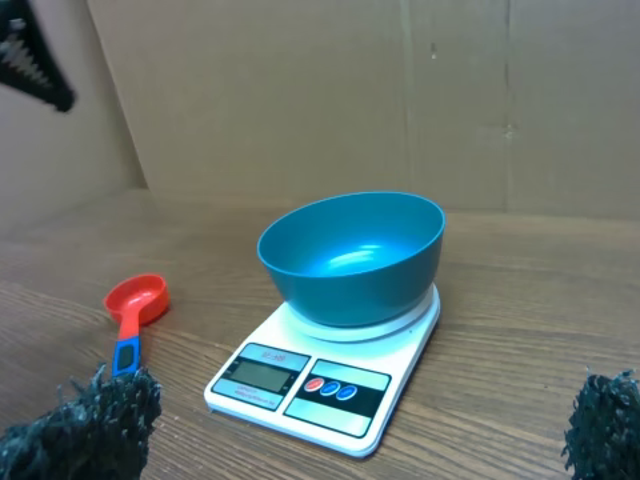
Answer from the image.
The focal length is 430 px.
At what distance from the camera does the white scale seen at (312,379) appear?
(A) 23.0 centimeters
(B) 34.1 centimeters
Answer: B
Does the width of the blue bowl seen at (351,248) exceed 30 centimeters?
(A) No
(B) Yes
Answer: A
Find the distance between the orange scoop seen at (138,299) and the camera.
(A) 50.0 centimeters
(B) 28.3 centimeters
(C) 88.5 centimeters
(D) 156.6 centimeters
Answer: A
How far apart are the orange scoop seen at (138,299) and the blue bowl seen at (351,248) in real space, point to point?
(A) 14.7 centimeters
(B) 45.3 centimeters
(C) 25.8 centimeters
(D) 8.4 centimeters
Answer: C
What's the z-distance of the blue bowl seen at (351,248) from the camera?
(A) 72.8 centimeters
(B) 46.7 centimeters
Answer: B
